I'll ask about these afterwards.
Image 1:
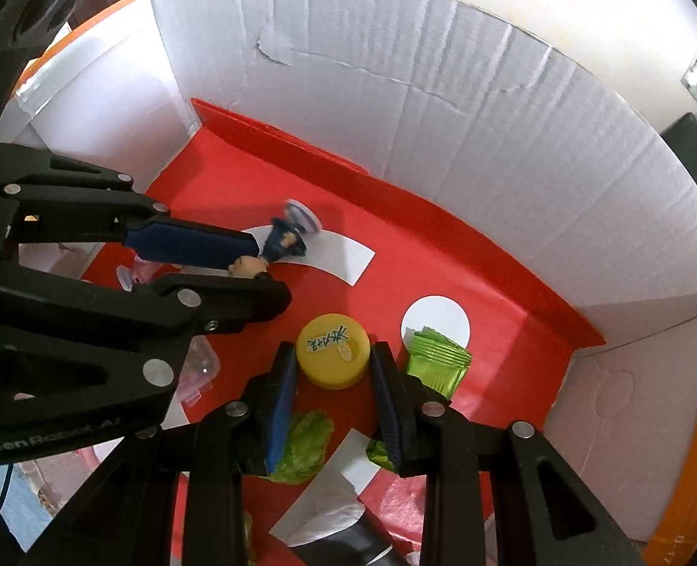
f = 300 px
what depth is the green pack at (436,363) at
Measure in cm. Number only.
12.0
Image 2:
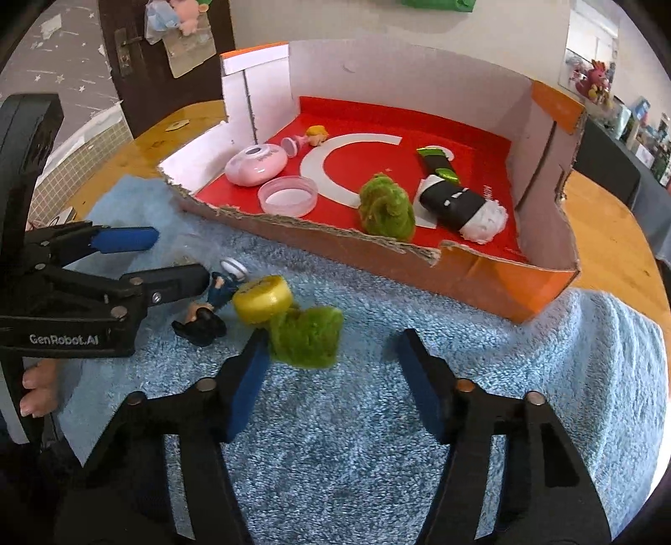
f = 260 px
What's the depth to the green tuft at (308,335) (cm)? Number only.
10.3
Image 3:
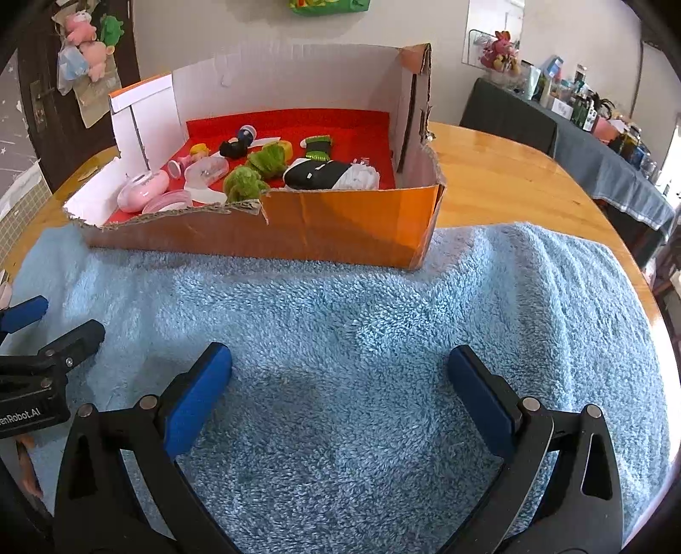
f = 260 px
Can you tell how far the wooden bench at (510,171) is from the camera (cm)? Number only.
24.3
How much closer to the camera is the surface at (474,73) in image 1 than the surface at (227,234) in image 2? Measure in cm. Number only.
9.7
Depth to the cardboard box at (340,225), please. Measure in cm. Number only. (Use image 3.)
10.7
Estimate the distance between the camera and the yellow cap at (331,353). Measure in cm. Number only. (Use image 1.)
11.3
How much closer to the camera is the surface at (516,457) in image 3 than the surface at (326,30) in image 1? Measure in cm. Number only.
3.6
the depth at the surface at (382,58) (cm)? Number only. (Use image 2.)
19.2
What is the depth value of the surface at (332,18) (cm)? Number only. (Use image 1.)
7.3
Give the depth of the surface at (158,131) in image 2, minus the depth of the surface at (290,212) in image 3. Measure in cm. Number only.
25.6
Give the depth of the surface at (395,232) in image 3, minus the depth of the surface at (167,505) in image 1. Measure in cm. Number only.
6.7
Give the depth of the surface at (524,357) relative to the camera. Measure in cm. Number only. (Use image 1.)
13.1
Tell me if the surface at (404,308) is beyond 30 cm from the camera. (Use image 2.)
no
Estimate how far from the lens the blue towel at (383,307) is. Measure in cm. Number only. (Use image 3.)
11.8
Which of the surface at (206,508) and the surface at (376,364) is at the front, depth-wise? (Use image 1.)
surface at (206,508)
